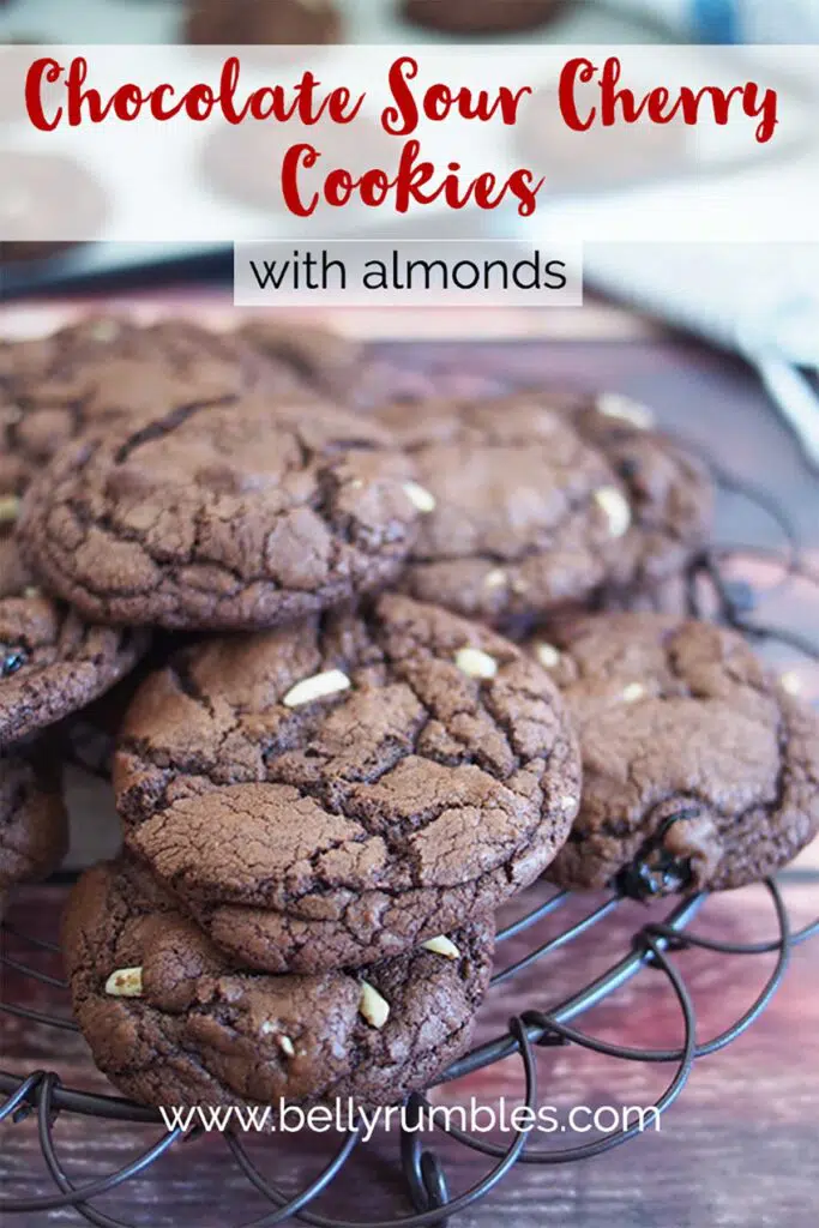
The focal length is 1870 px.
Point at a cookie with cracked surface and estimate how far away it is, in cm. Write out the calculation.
Position in the image: (347, 782)
Edge pixels: (121, 812), (574, 750)
Span in pixels = √((574 - 121)² + (812 - 750)²) = 457 px
True span ≈ 7.8 cm
Depth = focal length · true span / span in pixels = 1870 · 7.8 / 457 = 31.9 cm
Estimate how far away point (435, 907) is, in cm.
30.3
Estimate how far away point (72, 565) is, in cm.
33.7
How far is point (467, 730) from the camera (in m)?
0.33
